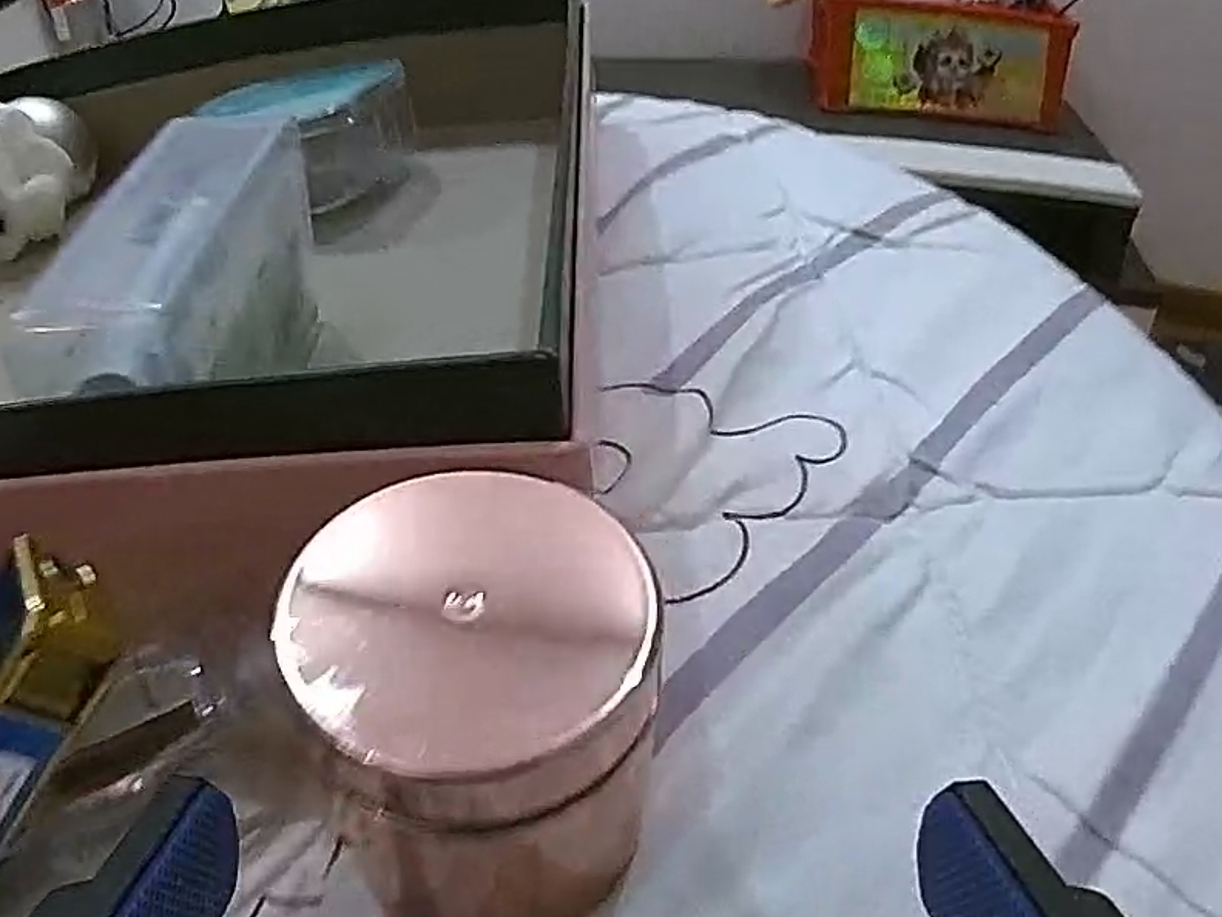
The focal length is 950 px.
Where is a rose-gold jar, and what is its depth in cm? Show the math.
Position in the image: (465, 639)
Edge pixels: (330, 766), (658, 630)
Span in pixels = √((658 − 330)² + (766 − 630)²) = 355 px
Real span ≈ 3.8 cm
Depth = focal length × real span / span in pixels = 950 × 3.8 / 355 = 10.2 cm
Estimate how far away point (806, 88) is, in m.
1.128
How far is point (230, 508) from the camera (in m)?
0.139
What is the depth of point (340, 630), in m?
0.104
